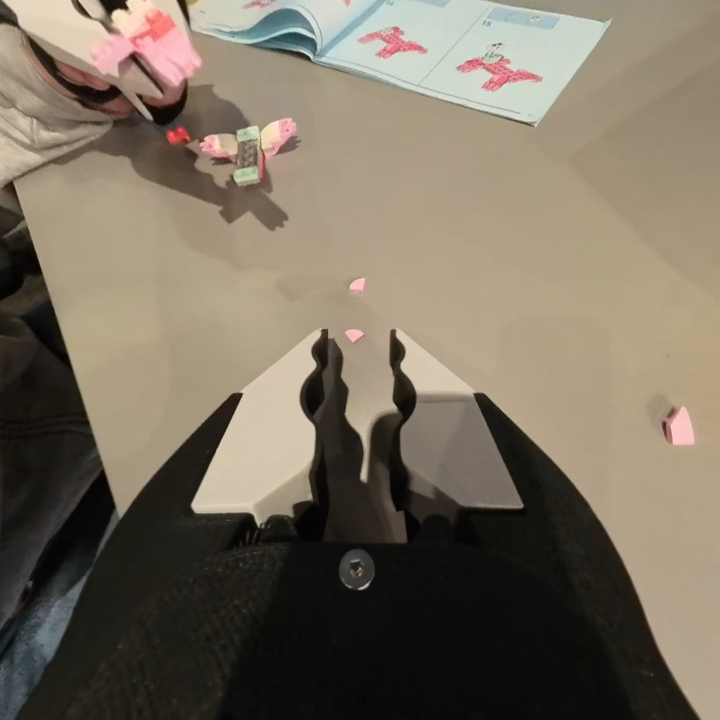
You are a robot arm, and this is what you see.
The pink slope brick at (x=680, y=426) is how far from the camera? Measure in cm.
12.7 cm.
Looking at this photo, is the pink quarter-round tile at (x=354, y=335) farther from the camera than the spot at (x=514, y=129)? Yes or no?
No.
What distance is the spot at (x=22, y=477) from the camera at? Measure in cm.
21.5 cm.
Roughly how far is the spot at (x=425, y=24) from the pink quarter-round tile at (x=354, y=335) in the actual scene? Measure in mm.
293 mm.
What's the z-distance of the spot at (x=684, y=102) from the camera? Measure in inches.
7.6 in.
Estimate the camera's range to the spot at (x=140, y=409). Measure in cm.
16.6 cm.
